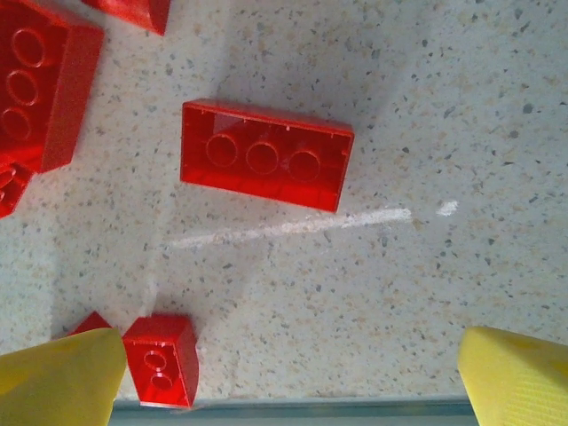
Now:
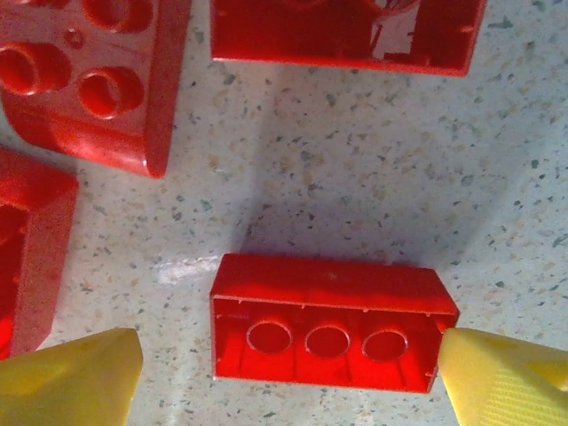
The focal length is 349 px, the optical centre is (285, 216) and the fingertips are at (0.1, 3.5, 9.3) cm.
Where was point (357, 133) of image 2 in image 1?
[296, 10]
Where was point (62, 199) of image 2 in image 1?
[89, 46]
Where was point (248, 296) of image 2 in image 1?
[208, 108]
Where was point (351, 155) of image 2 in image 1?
[292, 28]
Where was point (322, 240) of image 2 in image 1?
[271, 98]
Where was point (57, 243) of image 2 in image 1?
[82, 85]
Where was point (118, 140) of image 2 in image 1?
out of view
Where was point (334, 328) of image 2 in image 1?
[267, 146]
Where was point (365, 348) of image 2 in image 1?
[288, 167]
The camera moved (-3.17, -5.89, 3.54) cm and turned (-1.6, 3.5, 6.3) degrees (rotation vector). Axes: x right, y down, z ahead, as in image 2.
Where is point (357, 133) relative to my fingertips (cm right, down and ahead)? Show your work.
In image 1: (296, 10)
Lens distortion: small
Corrected for the turn = (296, 10) rotated by (1.6, -3.5, -6.3) degrees = (251, -3)
Shift in y = -3 - 133 = -136 px
Pixels from centre = -3 - 216 = -219 px
Depth = (focal length × move down - pixels from centre × move ahead) / shift = (349 × (-5.89) - (-219) × 3.54) / (-136) = (-2055.61 - (-775.26)) / (-136) = -1280.35 / (-136) = 9.4 cm
Right of the camera = (x - centre x) × depth / focal length = (357 - 285) × 9.4 / 349 = 1.9 cm
Down from the camera = (y - centre y) × depth / focal length = (133 - 216) × 9.4 / 349 = -2.2 cm
Offset = (right, down, depth) - fingertips = (1.9, -2.2, 9.4) - (0.1, 3.5, 9.3) = (1.8, -5.7, 0.1) cm
Between the fingers? no
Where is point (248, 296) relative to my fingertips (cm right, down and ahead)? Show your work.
In image 1: (208, 108)
Lens distortion: small
Corrected for the turn = (208, 108) rotated by (1.6, -3.5, -6.3) degrees = (172, 106)
Shift in y = 106 - 296 = -190 px
Pixels from centre = 106 - 216 = -110 px
Depth = (focal length × move down - pixels from centre × move ahead) / shift = (349 × (-5.89) - (-110) × 3.54) / (-190) = (-2055.61 - (-389.4)) / (-190) = -1666.21 / (-190) = 8.8 cm
Right of the camera = (x - centre x) × depth / focal length = (248 - 285) × 8.8 / 349 = -0.9 cm
Down from the camera = (y - centre y) × depth / focal length = (296 - 216) × 8.8 / 349 = 2.0 cm
Offset = (right, down, depth) - fingertips = (-0.9, 2.0, 8.8) - (0.1, 3.5, 9.3) = (-1.0, -1.5, -0.5) cm
Between the fingers? maybe
